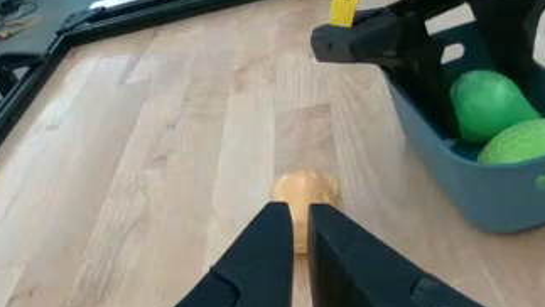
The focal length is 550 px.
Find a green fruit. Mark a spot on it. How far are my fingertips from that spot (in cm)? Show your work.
Where the fingertips would meet: pixel (303, 232), depth ≈ 11.0 cm
Green fruit: pixel (493, 107), depth ≈ 32.0 cm
Forward = object depth - fingertip depth = 32.0 - 11.0 = 21.0 cm
Right of the fingertips ≈ 13.1 cm
Down from the fingertips ≈ -3.7 cm
Distance = √(forward² + right² + down²) = √(21.0² + 13.1² + (-3.7)²) = 25.0 cm
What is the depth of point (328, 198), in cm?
33.0
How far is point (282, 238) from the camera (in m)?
0.088
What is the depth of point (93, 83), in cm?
64.6
